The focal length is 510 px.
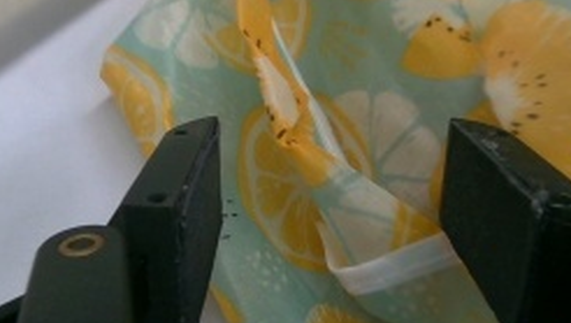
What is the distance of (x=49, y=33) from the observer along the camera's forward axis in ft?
0.488

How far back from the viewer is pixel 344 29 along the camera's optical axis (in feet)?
0.407

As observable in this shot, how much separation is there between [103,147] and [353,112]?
0.233ft

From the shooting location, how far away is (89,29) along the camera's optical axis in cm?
15.3

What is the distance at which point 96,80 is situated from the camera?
148 mm

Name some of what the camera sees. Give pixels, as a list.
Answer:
- cloth [544, 56]

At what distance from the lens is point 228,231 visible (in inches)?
4.50

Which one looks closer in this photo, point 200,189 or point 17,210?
point 200,189

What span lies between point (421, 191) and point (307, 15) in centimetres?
5.6

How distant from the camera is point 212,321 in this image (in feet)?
0.435

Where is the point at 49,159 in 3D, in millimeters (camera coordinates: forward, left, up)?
(135, 64, 1)

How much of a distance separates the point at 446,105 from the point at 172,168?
0.058m

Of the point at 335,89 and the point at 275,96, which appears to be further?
the point at 335,89

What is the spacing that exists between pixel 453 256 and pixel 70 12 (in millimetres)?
131

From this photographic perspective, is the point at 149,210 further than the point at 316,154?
No

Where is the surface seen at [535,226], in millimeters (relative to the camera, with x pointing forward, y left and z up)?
(70, -35, -9)

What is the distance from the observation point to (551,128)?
0.291ft

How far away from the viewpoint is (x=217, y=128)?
0.340 ft
